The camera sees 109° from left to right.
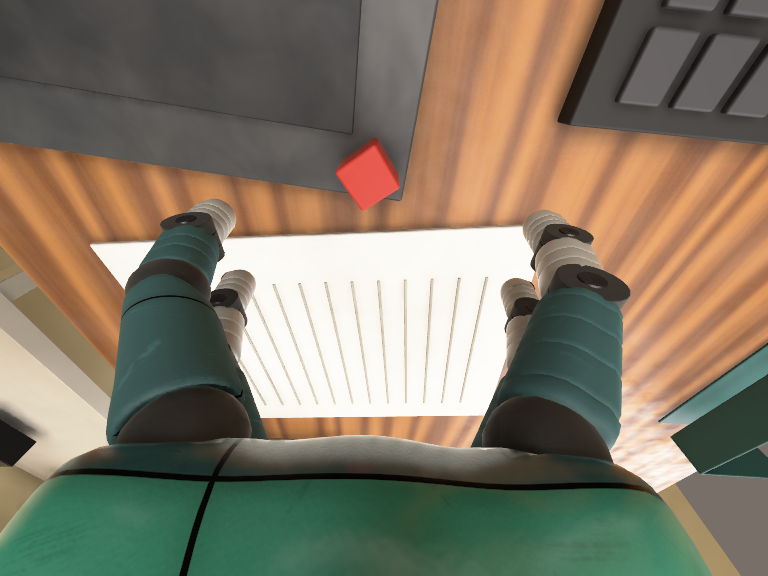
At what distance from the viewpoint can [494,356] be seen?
0.332m

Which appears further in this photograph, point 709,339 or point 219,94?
point 709,339

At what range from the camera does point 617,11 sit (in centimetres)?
14.5

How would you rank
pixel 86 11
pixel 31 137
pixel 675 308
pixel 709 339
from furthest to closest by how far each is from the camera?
pixel 709 339
pixel 675 308
pixel 31 137
pixel 86 11

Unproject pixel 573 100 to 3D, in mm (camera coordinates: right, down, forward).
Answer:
(120, -119, 173)

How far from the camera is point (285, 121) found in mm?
174

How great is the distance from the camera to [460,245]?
9.52 inches

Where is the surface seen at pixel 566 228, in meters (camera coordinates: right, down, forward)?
(0.068, -0.022, 0.102)

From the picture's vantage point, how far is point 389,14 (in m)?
0.146

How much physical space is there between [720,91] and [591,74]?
0.246 feet

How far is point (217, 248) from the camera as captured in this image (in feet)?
0.325

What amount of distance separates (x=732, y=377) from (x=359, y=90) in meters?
0.557

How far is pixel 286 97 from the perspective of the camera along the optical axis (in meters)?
0.166

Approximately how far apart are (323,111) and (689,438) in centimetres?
60.8

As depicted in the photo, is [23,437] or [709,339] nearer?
[709,339]

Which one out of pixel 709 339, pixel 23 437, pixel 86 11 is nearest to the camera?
pixel 86 11

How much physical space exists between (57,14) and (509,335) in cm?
28.4

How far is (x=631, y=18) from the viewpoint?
0.146 meters

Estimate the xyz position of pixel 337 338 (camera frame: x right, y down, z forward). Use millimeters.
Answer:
(-54, 58, 314)

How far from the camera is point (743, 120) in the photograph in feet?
0.565

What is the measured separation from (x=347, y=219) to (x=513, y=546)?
229 millimetres

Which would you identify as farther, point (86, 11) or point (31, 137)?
point (31, 137)

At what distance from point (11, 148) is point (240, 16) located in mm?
216
